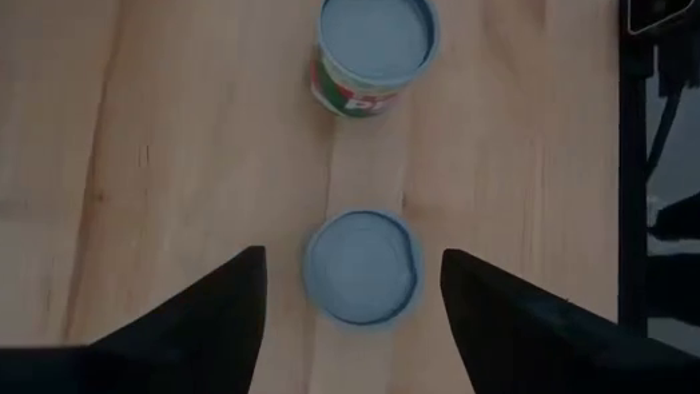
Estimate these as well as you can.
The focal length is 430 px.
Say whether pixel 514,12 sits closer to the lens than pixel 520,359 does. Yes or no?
No

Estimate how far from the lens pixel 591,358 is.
6.0 centimeters

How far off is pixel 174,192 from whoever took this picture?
24.3 centimeters

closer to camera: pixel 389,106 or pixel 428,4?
Pixel 428,4

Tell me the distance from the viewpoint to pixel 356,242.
23.3 centimeters

